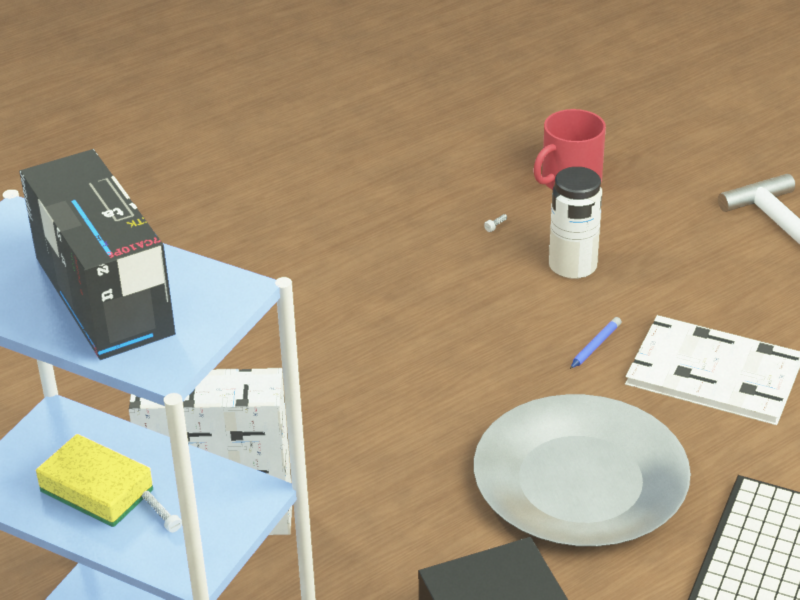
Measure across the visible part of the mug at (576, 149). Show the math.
Physical size ≈ 8.6 cm
Opposite edges: (543, 147), (603, 151)
Size in the image = √((603 − 543)² + (151 − 147)²) = 60 px
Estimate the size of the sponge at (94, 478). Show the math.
Physical size ≈ 9.5 cm
Opposite edges: (50, 457), (139, 501)
Size in the image = √((139 − 50)² + (501 − 457)²) = 99 px
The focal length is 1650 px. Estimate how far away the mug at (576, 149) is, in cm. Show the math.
Distance = focal length × physical size ÷ size in the image = 1650 × 8.6 ÷ 60 = 236.5 cm
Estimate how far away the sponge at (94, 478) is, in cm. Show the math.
Distance = focal length × physical size ÷ size in the image = 1650 × 9.5 ÷ 99 = 158.3 cm
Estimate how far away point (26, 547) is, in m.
1.818
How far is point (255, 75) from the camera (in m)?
2.600
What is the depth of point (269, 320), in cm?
212.0
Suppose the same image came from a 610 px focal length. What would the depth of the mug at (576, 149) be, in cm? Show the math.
Distance = focal length × physical size ÷ size in the image = 610 × 8.6 ÷ 60 = 87.4 cm
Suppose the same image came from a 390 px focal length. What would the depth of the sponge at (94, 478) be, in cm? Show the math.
Distance = focal length × physical size ÷ size in the image = 390 × 9.5 ÷ 99 = 37.4 cm
